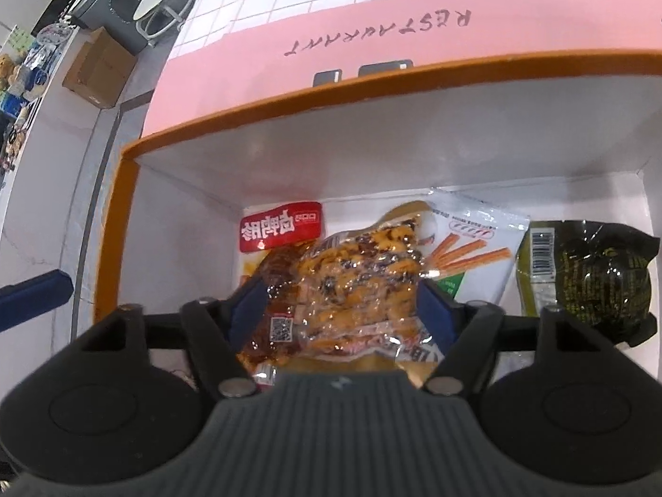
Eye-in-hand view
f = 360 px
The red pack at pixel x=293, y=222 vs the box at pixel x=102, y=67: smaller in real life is the red pack.
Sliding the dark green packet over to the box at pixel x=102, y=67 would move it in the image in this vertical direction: up.
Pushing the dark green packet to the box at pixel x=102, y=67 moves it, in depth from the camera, farther
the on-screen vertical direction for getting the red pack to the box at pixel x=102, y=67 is up
